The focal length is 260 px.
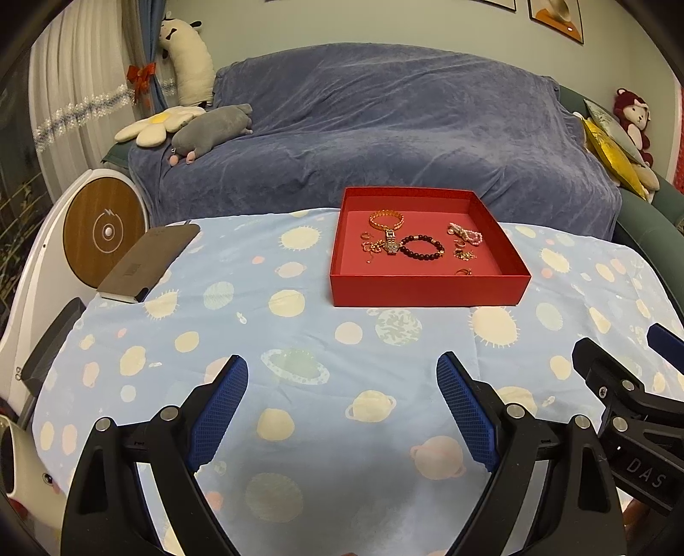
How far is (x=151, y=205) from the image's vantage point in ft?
3.01

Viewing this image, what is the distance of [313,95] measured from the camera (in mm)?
1030

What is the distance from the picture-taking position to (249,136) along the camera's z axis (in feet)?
3.42

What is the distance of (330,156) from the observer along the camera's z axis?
809 millimetres

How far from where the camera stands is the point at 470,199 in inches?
16.90

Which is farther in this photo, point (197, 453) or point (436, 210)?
point (436, 210)

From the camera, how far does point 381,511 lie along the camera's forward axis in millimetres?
150

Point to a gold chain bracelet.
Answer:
(387, 219)

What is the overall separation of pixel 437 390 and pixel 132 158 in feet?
4.46

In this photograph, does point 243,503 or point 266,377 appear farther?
point 266,377

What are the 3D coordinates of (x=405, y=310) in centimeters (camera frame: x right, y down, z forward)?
(7.1, 2.7, 30.0)

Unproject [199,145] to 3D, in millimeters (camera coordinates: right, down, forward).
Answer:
(-615, -608, 894)

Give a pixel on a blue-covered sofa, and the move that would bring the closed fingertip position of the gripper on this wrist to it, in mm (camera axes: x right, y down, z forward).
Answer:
[385,128], offset (175, -698, 829)

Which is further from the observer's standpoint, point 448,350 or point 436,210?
point 436,210

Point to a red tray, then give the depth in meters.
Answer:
(428, 292), 0.284 meters

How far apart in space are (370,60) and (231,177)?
0.91 meters

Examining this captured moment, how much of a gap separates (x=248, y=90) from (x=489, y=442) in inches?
65.40

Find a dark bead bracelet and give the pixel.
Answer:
(421,247)

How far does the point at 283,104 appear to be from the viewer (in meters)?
1.10

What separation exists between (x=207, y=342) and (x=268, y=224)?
252mm

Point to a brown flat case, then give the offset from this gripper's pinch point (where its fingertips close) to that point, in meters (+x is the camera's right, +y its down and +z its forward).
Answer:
(150, 263), offset (-0.343, -0.077, 0.248)

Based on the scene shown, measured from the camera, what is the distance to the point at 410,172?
0.79 m

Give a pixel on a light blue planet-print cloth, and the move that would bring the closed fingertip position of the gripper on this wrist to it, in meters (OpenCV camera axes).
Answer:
(299,342), offset (-0.046, 0.024, 0.145)
